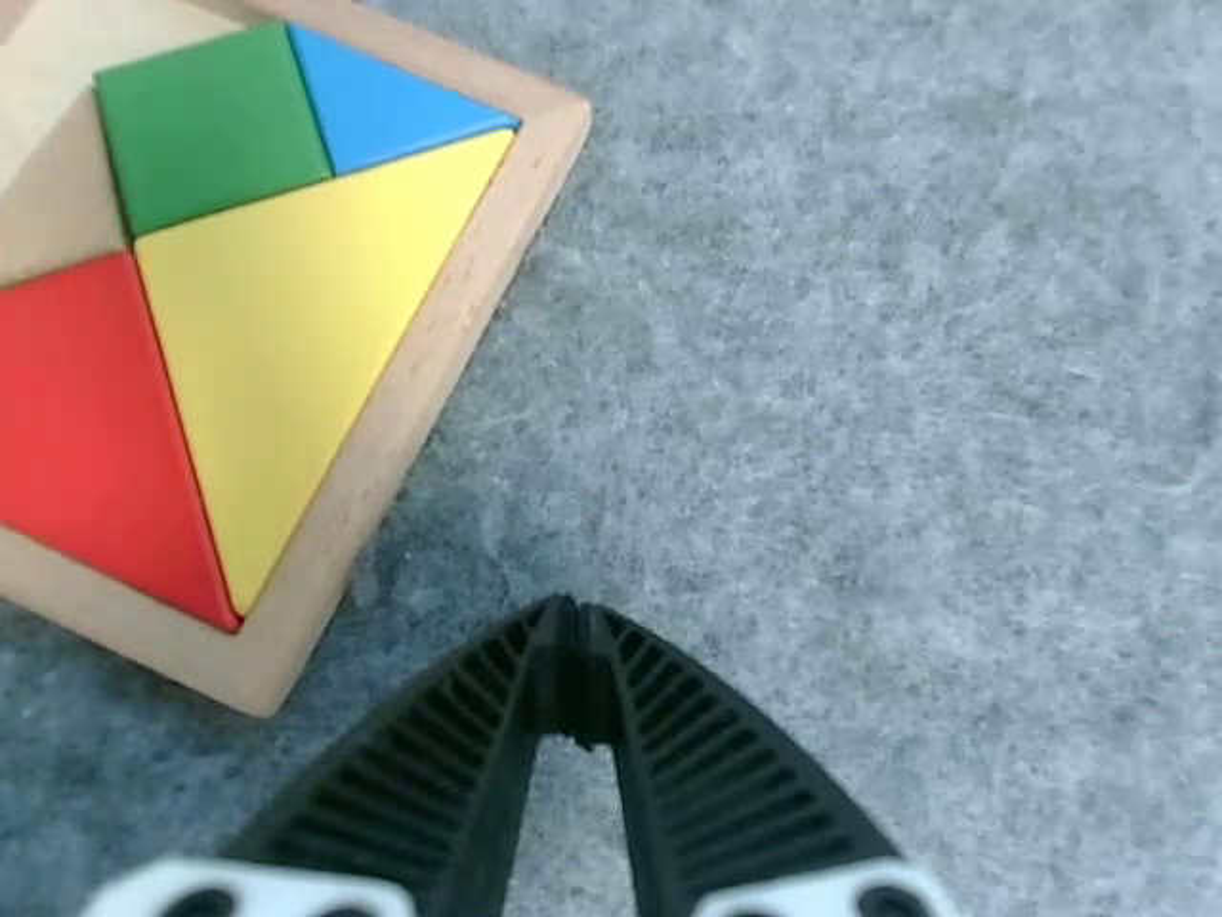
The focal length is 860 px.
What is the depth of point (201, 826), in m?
0.13
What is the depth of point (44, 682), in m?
0.14
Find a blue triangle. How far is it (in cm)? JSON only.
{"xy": [379, 115], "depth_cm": 15.3}
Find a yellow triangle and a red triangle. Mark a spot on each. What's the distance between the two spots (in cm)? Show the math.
Yellow triangle: pixel (287, 297), depth: about 14.4 cm
Red triangle: pixel (100, 486), depth: about 13.5 cm
Gap across the image: about 4.0 cm
Depth gap = 14.4 - 13.5 = 0.9 cm
Total distance = sqrt(gap across the image^2 + depth gap^2) = sqrt(4.0^2 + 0.9^2) = 4.1 cm
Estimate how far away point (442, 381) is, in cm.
14.4
